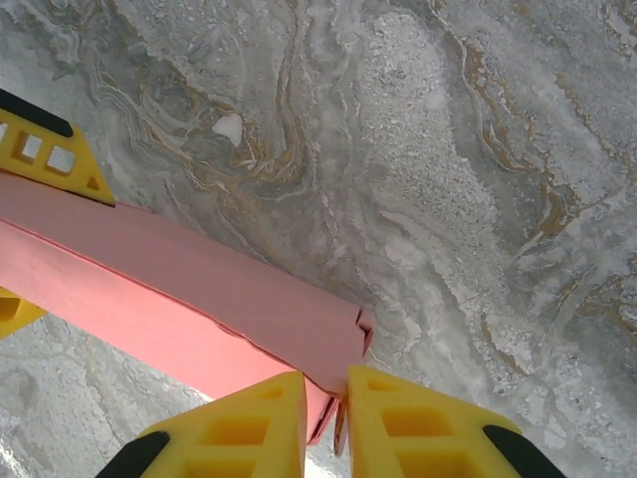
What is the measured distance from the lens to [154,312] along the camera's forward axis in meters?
0.127

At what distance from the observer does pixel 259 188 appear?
0.788 ft

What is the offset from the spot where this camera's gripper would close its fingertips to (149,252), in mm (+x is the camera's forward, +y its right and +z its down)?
(56, -67, -30)

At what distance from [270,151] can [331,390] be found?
0.561 ft

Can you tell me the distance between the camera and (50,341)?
9.80 inches

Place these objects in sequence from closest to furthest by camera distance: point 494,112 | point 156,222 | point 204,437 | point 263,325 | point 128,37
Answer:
1. point 204,437
2. point 263,325
3. point 156,222
4. point 494,112
5. point 128,37

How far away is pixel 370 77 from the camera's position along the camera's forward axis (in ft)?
0.780

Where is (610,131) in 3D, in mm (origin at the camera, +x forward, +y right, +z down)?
(217, 164, -61)

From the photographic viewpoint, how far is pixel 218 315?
12.4 cm

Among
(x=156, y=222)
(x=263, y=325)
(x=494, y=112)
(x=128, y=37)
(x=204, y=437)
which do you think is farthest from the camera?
(x=128, y=37)

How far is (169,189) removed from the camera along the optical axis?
0.248m

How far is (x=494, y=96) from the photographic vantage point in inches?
8.93

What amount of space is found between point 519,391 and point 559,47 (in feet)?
0.651

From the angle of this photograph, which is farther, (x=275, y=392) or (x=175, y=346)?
(x=175, y=346)

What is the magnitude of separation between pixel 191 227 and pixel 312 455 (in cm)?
15.3

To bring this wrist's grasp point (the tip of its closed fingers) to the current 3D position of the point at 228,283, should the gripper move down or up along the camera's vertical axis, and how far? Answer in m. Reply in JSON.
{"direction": "up", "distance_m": 0.019}

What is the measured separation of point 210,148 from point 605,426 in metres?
0.274

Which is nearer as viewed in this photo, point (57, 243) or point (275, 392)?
point (275, 392)

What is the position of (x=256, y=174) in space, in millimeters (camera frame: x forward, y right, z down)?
(241, -39, -40)

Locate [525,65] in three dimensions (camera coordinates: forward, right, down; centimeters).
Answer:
(22.6, 12.1, -10.2)

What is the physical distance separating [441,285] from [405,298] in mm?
22

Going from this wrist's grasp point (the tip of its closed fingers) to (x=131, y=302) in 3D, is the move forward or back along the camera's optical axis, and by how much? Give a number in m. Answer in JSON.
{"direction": "forward", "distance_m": 0.035}

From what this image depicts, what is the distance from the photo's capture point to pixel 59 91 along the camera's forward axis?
0.265m

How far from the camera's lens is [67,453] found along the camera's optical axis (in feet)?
0.787

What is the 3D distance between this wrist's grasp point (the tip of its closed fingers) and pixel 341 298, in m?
0.134

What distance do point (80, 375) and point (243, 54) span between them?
9.07 inches

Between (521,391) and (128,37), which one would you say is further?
(128,37)
